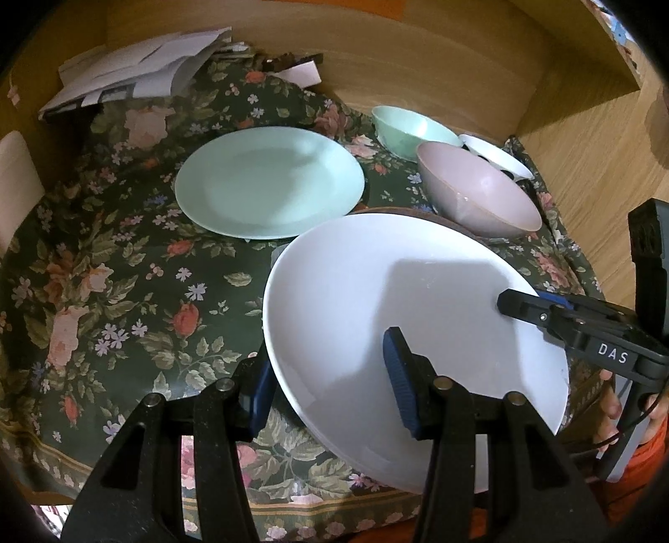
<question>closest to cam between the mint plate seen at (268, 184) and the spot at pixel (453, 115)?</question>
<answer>The mint plate seen at (268, 184).</answer>
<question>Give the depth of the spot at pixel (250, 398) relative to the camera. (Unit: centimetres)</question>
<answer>About 7.2 cm.</answer>
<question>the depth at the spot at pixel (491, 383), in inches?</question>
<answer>About 4.8 in.</answer>
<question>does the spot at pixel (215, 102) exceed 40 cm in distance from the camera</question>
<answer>No.</answer>
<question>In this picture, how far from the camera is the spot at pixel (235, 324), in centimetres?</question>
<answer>About 14.5 cm.</answer>
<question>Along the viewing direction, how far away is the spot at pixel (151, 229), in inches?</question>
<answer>About 6.9 in.</answer>
